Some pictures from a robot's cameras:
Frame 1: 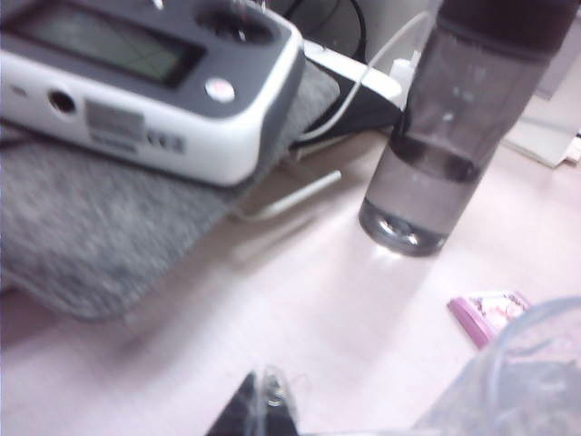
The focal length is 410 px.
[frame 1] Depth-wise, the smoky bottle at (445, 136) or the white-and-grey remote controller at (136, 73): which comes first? white-and-grey remote controller
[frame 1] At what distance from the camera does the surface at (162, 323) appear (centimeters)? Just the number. 21.2
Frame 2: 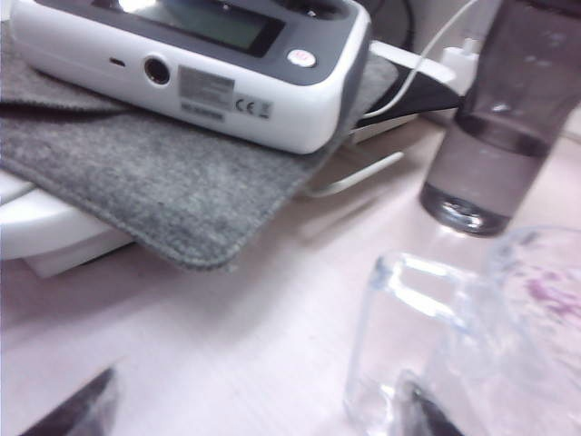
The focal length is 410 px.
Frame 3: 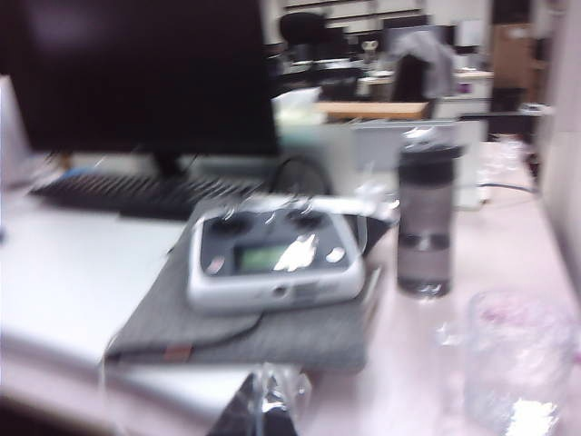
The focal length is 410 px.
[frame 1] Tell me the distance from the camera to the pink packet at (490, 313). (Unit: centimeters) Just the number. 26.4
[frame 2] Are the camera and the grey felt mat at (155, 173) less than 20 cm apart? Yes
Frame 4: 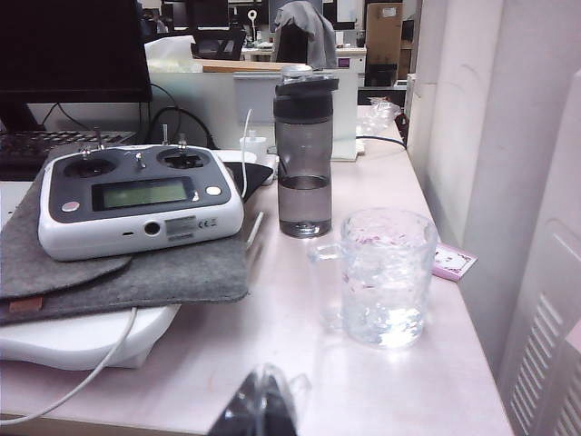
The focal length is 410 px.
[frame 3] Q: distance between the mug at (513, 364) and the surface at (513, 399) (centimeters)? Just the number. 3.3
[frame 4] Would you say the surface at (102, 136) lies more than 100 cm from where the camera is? No
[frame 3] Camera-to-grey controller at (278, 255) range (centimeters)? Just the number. 41.1
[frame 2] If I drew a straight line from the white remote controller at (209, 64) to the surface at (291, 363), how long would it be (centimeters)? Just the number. 14.1
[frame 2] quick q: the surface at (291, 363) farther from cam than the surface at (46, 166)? Yes
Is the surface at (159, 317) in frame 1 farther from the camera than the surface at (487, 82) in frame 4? No
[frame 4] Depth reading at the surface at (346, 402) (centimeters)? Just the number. 30.2
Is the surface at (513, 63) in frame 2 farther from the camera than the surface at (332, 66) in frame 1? No
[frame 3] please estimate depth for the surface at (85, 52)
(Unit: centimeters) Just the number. 71.3
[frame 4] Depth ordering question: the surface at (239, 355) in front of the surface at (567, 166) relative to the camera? Yes
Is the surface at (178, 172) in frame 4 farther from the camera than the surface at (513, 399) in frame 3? Yes
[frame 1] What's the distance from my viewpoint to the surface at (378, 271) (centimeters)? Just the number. 28.6
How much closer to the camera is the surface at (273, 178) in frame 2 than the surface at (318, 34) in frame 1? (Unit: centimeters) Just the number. 38.2
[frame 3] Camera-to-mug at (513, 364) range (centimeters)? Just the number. 30.0
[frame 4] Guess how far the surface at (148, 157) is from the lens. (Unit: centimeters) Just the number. 42.9
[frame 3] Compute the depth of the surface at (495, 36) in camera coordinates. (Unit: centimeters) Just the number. 483.7
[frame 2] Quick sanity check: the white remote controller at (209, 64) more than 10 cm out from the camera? Yes
